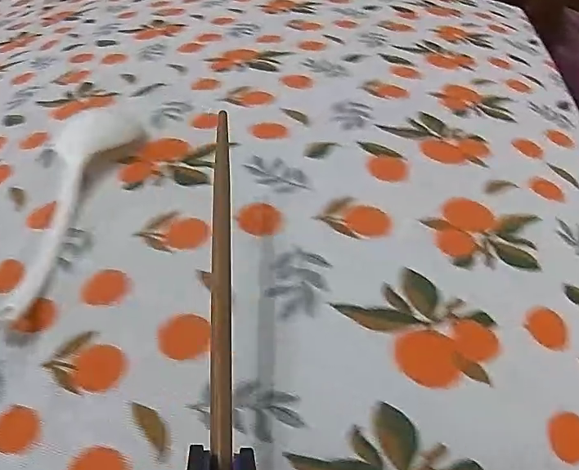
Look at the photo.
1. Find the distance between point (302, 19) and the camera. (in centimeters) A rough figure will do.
44cm.
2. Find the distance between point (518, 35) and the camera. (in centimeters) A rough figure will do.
45cm.
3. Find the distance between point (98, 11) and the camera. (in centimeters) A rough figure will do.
49cm.
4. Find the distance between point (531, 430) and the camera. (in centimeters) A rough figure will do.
16cm.
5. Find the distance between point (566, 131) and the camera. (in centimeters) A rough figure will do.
31cm.
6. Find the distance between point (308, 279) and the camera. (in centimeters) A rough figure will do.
21cm.
